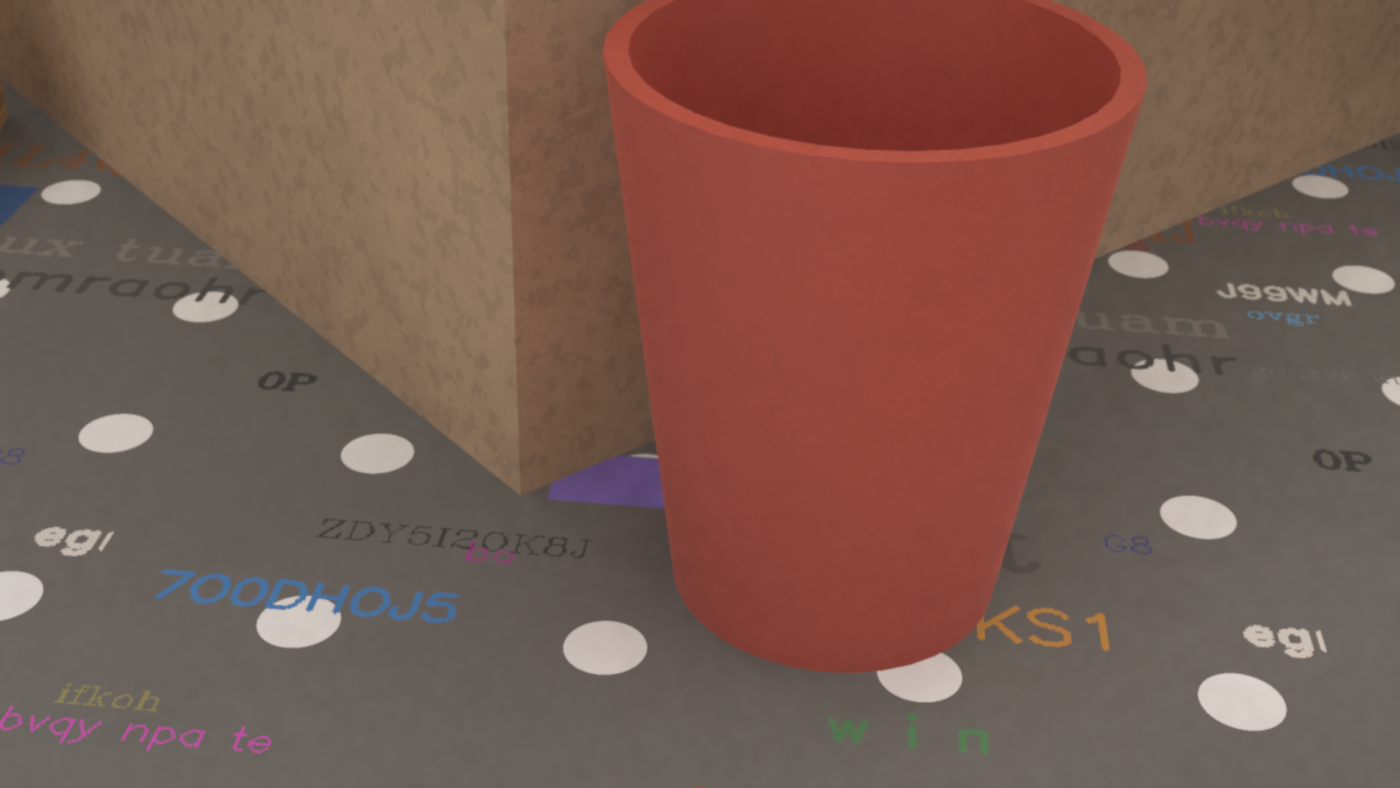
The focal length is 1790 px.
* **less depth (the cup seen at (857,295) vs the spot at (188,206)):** the cup seen at (857,295)
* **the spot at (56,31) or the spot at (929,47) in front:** the spot at (929,47)
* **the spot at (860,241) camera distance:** 0.197 m
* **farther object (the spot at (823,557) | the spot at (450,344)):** the spot at (450,344)
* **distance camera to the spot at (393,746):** 0.225 m
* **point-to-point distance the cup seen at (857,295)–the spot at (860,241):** 0.007 m
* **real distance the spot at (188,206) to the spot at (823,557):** 0.173 m
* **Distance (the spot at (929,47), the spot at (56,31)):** 0.210 m
